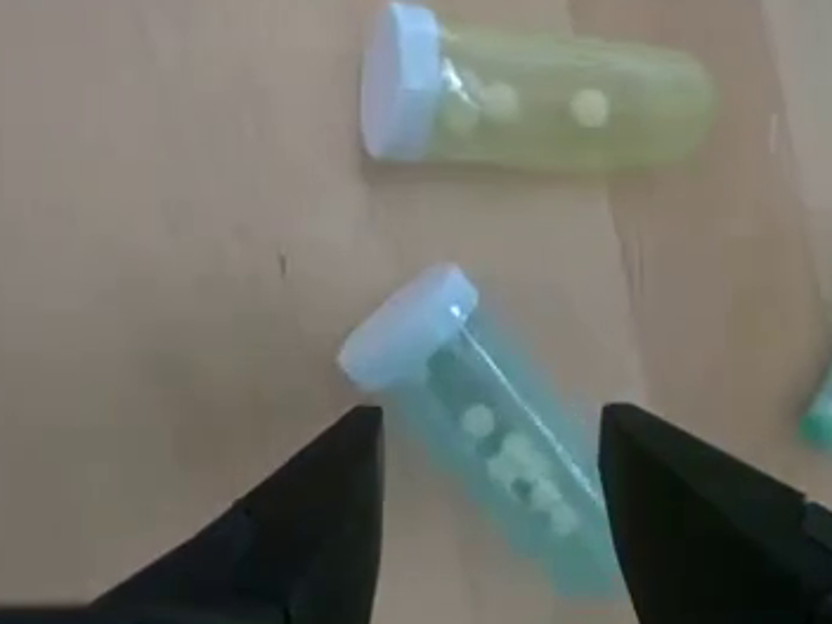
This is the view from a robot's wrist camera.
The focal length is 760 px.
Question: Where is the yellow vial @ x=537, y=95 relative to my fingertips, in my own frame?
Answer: right: 10 mm, up: 46 mm, forward: 43 mm

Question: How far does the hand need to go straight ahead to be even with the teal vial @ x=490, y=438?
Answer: 17 mm

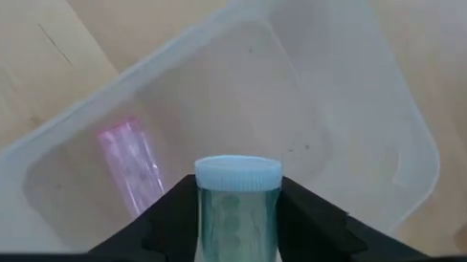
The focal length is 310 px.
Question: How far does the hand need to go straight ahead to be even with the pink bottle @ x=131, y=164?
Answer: 59 mm

